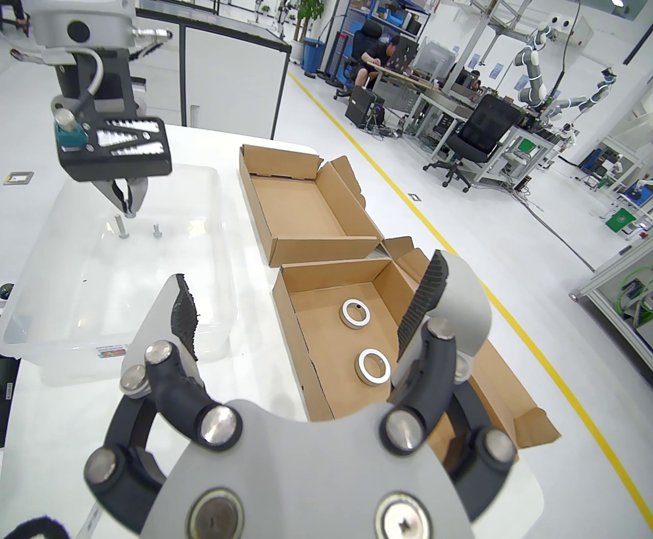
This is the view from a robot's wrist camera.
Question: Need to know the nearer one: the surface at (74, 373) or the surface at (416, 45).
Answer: It's the surface at (74, 373).

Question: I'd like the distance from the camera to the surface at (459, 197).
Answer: It's roughly 9.5 feet from the lens.

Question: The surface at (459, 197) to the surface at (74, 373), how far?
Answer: About 11.3 feet apart.

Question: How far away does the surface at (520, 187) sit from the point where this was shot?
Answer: The camera is 12.8 feet from the surface at (520, 187).

